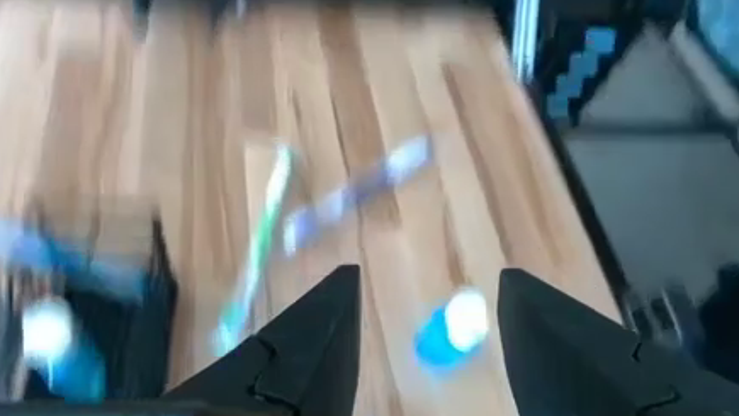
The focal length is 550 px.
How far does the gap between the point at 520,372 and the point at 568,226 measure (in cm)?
46.4

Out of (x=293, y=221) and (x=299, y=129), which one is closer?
(x=293, y=221)

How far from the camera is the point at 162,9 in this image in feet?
1.888

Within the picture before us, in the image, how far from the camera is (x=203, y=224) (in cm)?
44.7

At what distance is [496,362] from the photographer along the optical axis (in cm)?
43.2

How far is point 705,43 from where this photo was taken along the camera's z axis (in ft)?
7.720

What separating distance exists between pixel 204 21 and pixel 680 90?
2.231 m

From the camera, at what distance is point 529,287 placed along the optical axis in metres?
0.094

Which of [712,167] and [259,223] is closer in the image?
[259,223]

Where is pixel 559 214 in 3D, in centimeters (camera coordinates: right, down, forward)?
(18.5, 0.7, 53.2)

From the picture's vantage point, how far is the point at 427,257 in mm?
473

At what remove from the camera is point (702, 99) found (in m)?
2.245

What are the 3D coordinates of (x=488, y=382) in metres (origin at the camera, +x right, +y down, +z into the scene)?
(0.091, 0.134, 0.421)

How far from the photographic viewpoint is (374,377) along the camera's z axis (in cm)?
40.5

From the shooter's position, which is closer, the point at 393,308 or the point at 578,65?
the point at 393,308

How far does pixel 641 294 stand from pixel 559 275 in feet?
0.224

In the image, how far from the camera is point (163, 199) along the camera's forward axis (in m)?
0.452

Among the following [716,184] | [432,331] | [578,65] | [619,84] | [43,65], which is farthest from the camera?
[619,84]

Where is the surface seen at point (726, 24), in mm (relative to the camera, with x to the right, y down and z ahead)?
(1498, -770, 2254)

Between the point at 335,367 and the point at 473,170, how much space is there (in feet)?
1.572

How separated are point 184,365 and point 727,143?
2334mm

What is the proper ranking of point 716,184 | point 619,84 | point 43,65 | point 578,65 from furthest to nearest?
1. point 619,84
2. point 716,184
3. point 578,65
4. point 43,65

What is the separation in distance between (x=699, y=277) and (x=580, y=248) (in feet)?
4.725
